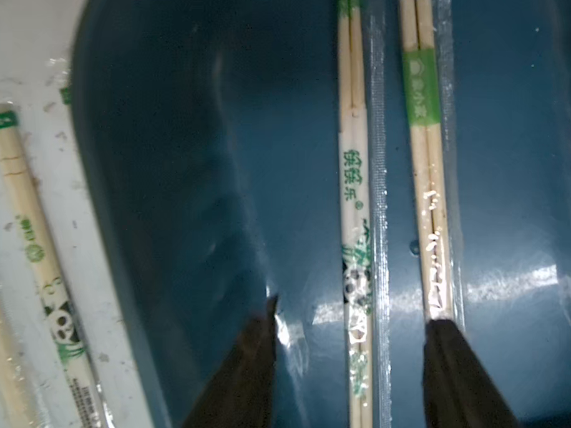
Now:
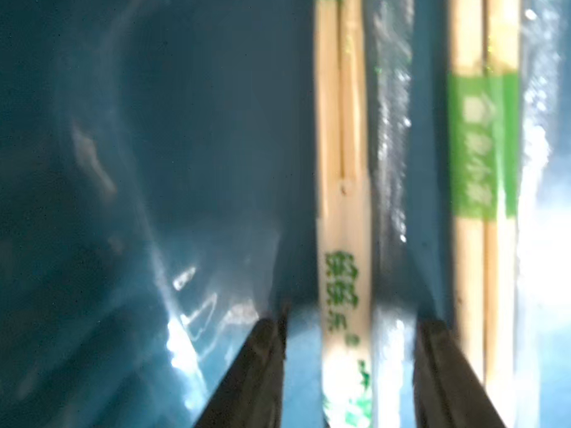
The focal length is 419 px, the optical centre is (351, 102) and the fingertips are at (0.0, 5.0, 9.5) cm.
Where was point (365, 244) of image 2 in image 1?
[365, 145]
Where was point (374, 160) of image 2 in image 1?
[368, 97]
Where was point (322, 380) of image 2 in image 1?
[342, 235]
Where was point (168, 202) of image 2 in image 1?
[252, 129]
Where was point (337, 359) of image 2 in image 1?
[350, 218]
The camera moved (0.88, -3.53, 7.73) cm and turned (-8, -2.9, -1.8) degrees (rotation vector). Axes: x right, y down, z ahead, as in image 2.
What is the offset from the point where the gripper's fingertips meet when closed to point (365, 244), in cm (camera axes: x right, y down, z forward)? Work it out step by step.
In image 1: (365, 145)
Lens distortion: small
Corrected for the turn = (365, 145) rotated by (8, 2.9, 1.8) degrees = (386, 87)
Shift in y = 87 - 244 = -157 px
Pixels from centre = 87 - 102 = -15 px
Depth = (focal length * move down - pixels from centre * move ahead) / shift = (419 * (-3.53) - (-15) * 7.73) / (-157) = (-1479.07 - (-115.95)) / (-157) = -1363.12 / (-157) = 8.7 cm
Right of the camera = (x - centre x) * depth / focal length = (365 - 351) * 8.7 / 419 = 0.3 cm
Down from the camera = (y - centre y) * depth / focal length = (244 - 102) * 8.7 / 419 = 2.9 cm
From the fingertips = (right, down, depth) - fingertips = (0.3, 2.9, 8.7) - (0.0, 5.0, 9.5) = (0.3, -2.1, -0.8) cm
Between the fingers? no
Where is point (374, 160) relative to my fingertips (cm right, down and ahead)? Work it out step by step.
In image 1: (368, 97)
Lens distortion: small
Corrected for the turn = (368, 97) rotated by (8, 2.9, 1.8) degrees = (391, 39)
Shift in y = 39 - 160 = -121 px
Pixels from centre = 39 - 102 = -63 px
Depth = (focal length * move down - pixels from centre * move ahead) / shift = (419 * (-3.53) - (-63) * 7.73) / (-121) = (-1479.07 - (-486.99)) / (-121) = -992.08 / (-121) = 8.2 cm
Right of the camera = (x - centre x) * depth / focal length = (374 - 351) * 8.2 / 419 = 0.5 cm
Down from the camera = (y - centre y) * depth / focal length = (160 - 102) * 8.2 / 419 = 1.1 cm
From the fingertips = (right, down, depth) - fingertips = (0.5, 1.1, 8.2) - (0.0, 5.0, 9.5) = (0.5, -3.9, -1.3) cm
Between the fingers? no
